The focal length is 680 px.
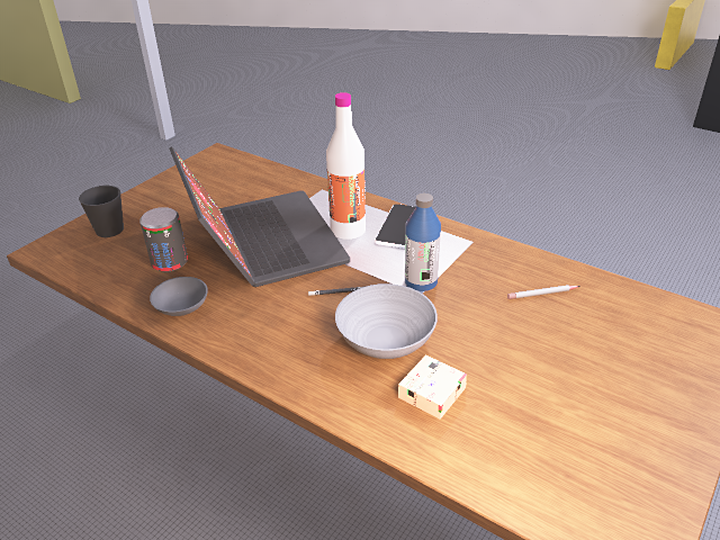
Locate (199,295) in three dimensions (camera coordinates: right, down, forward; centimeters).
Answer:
(-30.1, 4.8, 127.3)

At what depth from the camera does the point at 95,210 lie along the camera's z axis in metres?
1.403

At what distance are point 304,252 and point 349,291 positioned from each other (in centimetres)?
14.9

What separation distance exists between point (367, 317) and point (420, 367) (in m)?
0.167

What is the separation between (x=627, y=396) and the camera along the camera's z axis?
1063 mm

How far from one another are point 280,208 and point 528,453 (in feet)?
2.586

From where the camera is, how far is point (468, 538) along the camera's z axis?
1.539 m

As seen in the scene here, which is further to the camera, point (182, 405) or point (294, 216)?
point (182, 405)

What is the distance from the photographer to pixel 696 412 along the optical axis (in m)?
1.034

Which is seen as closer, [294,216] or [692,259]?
[294,216]

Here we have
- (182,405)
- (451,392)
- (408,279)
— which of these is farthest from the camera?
(182,405)

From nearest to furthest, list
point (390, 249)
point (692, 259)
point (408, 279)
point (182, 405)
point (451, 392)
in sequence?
point (451, 392)
point (408, 279)
point (390, 249)
point (182, 405)
point (692, 259)

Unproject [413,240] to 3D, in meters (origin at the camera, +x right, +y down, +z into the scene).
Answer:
(0.096, -0.054, 1.221)

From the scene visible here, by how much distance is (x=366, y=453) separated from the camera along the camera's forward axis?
991 mm

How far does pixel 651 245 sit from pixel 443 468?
70.48 inches

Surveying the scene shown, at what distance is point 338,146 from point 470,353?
476 millimetres

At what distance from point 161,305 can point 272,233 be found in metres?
0.293

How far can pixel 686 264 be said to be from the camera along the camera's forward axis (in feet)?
7.702

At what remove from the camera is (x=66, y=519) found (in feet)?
5.248

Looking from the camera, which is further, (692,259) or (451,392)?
(692,259)

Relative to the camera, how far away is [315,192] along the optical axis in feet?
5.214

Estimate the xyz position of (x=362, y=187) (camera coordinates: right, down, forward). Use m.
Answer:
(0.006, -0.168, 1.378)

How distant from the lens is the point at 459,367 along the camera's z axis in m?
1.122
